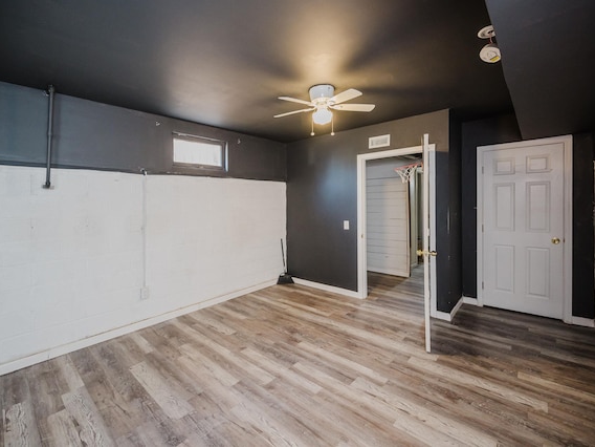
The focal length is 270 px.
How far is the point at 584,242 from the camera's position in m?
3.15

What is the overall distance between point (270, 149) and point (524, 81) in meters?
3.61

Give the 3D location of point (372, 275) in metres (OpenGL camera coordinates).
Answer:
(1.57, -1.09, -5.78)

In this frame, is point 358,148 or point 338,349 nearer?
point 338,349

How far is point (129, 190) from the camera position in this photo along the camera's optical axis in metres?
3.20

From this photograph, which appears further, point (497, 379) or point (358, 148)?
point (358, 148)

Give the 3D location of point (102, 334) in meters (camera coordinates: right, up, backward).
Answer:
(-2.12, -1.20, -2.97)

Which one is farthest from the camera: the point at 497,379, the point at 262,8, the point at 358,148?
the point at 358,148

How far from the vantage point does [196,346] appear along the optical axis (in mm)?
2851

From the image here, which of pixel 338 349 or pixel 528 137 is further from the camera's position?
pixel 528 137

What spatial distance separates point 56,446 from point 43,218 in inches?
77.0

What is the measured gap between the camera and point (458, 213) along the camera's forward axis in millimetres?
3785

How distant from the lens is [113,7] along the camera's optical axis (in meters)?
1.59

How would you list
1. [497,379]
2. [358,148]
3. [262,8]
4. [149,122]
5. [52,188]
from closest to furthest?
[262,8], [497,379], [52,188], [149,122], [358,148]

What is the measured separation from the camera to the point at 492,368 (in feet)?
7.79

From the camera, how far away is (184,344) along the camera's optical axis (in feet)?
9.51

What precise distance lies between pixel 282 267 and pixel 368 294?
1631mm

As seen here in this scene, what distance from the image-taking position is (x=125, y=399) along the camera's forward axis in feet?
6.83

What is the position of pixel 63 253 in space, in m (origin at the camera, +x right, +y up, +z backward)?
(-2.35, -0.30, -2.75)

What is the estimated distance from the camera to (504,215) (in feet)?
11.9

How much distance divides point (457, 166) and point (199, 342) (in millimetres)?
3870

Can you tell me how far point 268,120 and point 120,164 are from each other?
72.7 inches

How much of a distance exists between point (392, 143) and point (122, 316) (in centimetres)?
400
